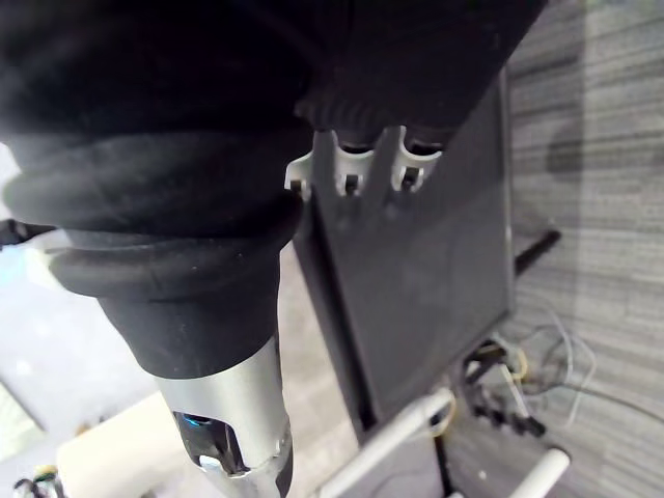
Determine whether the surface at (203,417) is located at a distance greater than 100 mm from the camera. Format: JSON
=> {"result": false}
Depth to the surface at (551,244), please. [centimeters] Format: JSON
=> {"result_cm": 65.5}
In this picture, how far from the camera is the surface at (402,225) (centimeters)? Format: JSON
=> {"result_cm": 40.7}
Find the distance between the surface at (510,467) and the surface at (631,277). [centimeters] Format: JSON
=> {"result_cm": 94.7}
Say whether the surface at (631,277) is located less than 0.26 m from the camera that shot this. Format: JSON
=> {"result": false}
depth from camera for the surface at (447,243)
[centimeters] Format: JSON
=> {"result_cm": 46.7}
